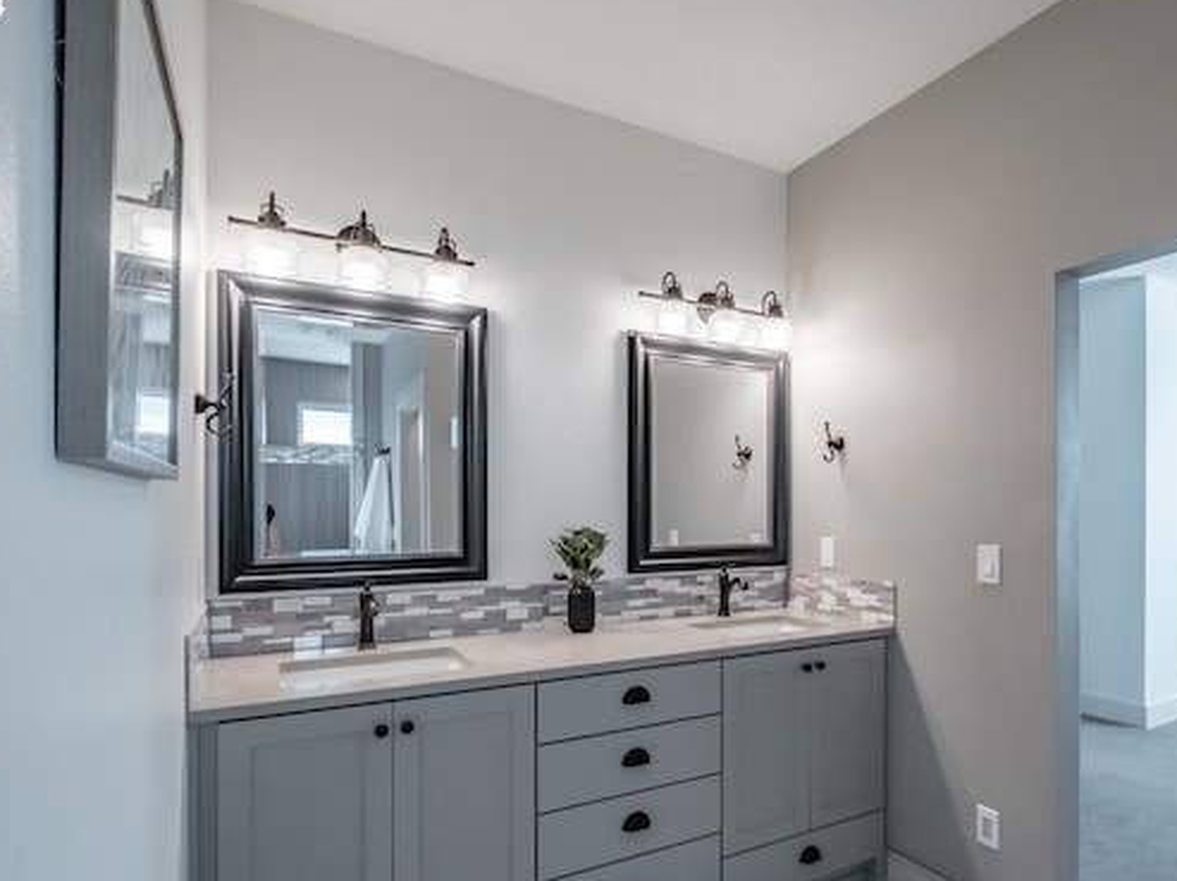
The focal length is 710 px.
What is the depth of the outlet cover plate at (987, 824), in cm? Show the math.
Edge pixels: (987, 806), (987, 849)
Physical span ≈ 13.5 cm
Span in pixels = 849 - 806 = 43 px
Depth = focal length · physical span / span in pixels = 710 · 13.5 / 43 = 222.9 cm
